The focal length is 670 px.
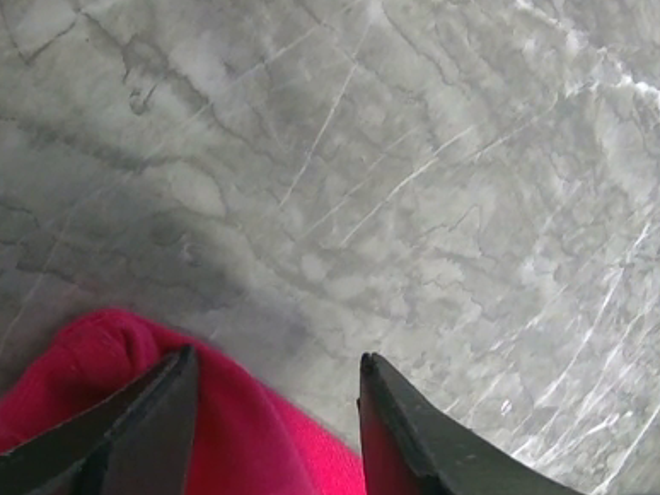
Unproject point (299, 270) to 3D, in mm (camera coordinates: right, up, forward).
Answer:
(-8, -6, 163)

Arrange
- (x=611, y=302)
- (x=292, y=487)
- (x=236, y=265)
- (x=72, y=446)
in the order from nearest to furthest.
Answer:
1. (x=72, y=446)
2. (x=236, y=265)
3. (x=292, y=487)
4. (x=611, y=302)

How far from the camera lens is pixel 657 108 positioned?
0.789ft

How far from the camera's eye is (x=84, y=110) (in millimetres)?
117

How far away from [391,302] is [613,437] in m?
0.209

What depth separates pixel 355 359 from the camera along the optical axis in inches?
7.39

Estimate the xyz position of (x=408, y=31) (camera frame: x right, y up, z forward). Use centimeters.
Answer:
(1.8, 4.9, 15.7)

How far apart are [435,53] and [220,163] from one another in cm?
6.2

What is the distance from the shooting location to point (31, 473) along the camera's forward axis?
7.7cm

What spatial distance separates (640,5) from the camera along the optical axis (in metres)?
0.212

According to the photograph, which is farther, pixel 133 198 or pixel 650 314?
pixel 650 314

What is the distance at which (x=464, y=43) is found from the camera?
0.170m

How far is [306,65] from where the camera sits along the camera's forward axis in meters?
0.143

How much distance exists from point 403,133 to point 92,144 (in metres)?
0.078

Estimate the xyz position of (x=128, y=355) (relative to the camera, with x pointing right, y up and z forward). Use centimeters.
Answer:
(-4.2, -2.3, 13.6)

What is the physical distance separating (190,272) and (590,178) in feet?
0.491

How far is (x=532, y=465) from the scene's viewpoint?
0.288 m

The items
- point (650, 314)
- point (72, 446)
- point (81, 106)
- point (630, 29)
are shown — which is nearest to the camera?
point (72, 446)

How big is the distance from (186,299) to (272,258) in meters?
0.023

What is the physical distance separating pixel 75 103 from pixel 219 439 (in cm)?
8.7

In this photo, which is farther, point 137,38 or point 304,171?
point 304,171

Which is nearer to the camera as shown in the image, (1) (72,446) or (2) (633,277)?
(1) (72,446)

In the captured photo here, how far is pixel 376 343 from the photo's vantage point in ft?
0.627
